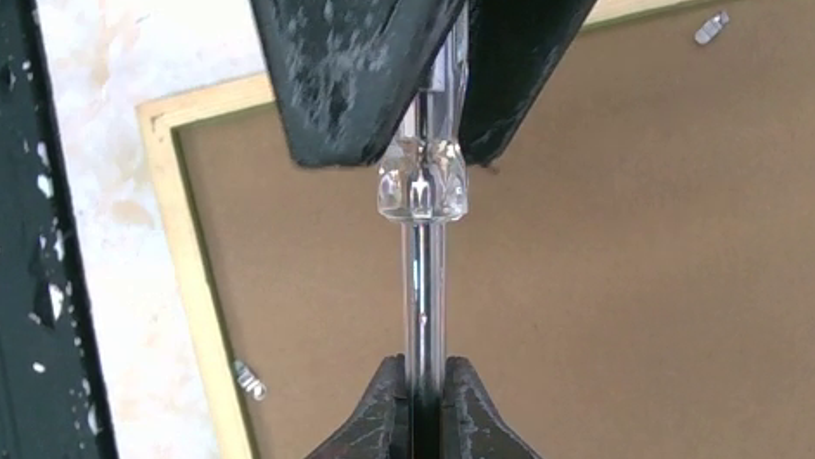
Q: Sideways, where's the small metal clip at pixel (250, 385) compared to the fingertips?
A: left 9.9cm
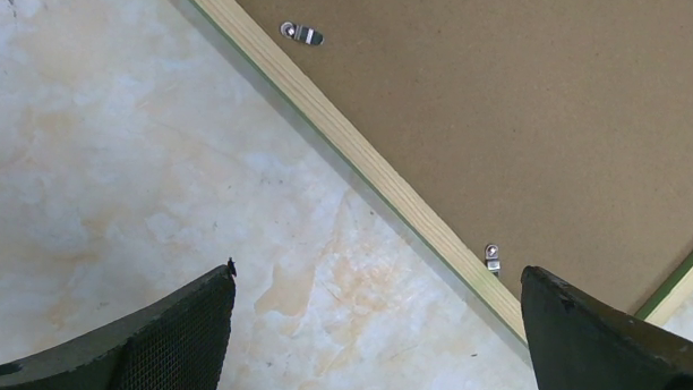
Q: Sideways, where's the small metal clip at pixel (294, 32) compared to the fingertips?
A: left 4.5cm
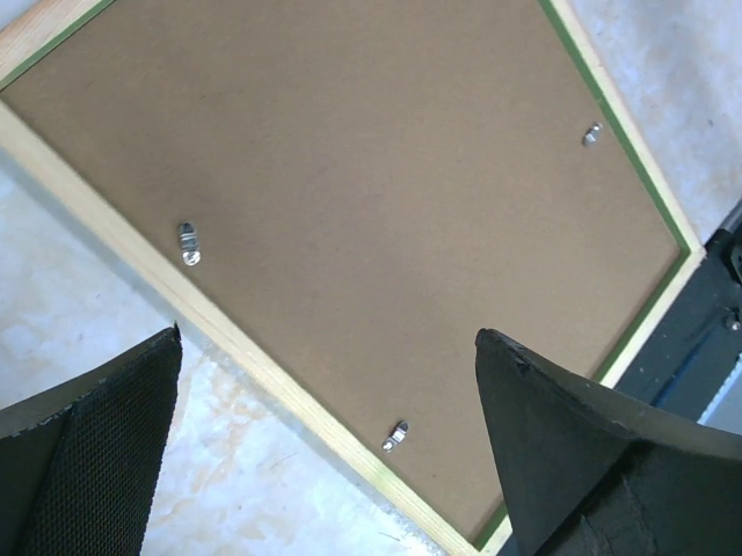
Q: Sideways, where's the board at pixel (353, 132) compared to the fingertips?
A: right 1.4cm
